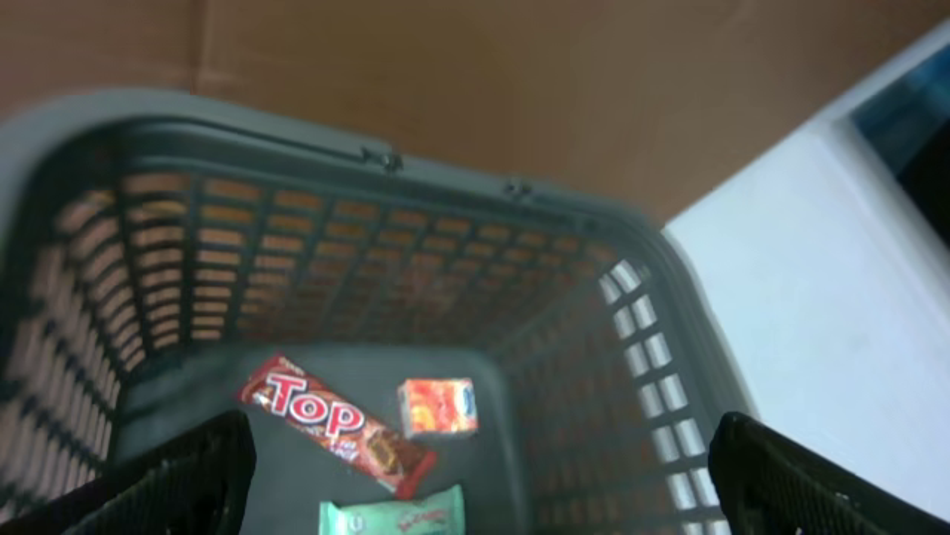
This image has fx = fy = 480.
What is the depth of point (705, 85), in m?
0.46
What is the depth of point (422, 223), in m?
0.33
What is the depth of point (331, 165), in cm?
26.3
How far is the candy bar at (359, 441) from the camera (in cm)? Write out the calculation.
Physical size ≈ 17.4 cm
Edge pixels: (254, 373), (419, 479)
Size in the image = sqrt((419 - 254)^2 + (479 - 373)^2) = 196 px
Distance from the camera = focal length * physical size / size in the image = 480 * 17.4 / 196 = 42.6 cm
